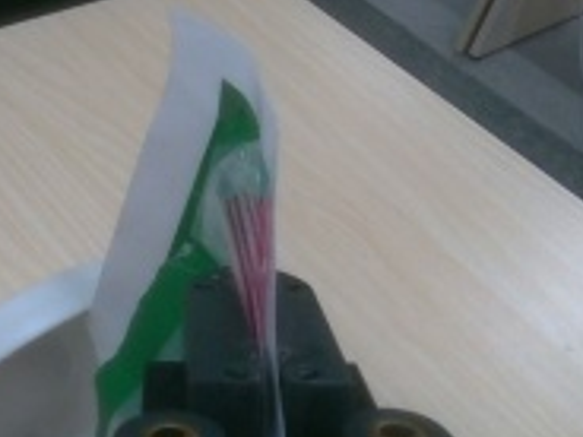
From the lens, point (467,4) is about 208 centimetres away.
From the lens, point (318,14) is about 58 centimetres away.
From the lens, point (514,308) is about 41 centimetres away.
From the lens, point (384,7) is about 201 centimetres away.
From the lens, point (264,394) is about 8 centimetres away.
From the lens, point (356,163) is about 47 centimetres away.
